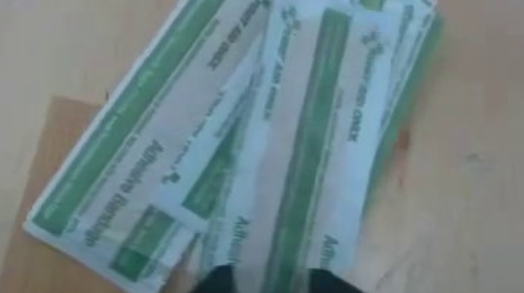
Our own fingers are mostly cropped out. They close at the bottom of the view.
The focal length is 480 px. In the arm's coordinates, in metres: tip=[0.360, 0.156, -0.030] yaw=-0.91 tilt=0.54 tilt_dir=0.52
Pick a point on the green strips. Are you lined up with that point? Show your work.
Green strips: at (254, 173)
Spot straight below the gripper: (273, 286)
Gap right in the image ~ -0.007 m
Gap up in the image ~ 0.021 m
Image right, in the arm's axes = (cos(yaw), sin(yaw)) = (cos(-0.91), sin(-0.91)) = (0.614, -0.790)
Image up, in the arm's axes = (-sin(yaw), cos(yaw)) = (0.790, 0.614)
Move = gap right * image right + gap up * image up = -0.007 * (0.614, -0.790) + 0.021 * (0.790, 0.614) = (0.012, 0.018) m
New position = tip + move = (0.360, 0.156) + (0.012, 0.018) = (0.372, 0.174) m
Length of the move = sqrt(0.012**2 + 0.018**2) = 0.022 m
Lined up (within 0.02 m)? 0.022 >= 0.02, so no
